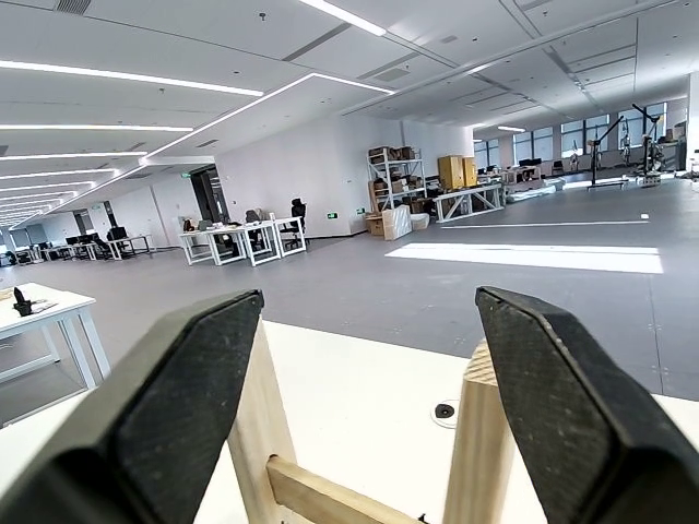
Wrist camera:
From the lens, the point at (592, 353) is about two inches away.
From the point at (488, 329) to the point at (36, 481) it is four inches.
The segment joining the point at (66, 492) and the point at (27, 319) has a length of seventy-three inches.
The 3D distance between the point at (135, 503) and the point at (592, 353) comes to four inches.
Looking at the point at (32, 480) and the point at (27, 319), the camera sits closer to the point at (32, 480).
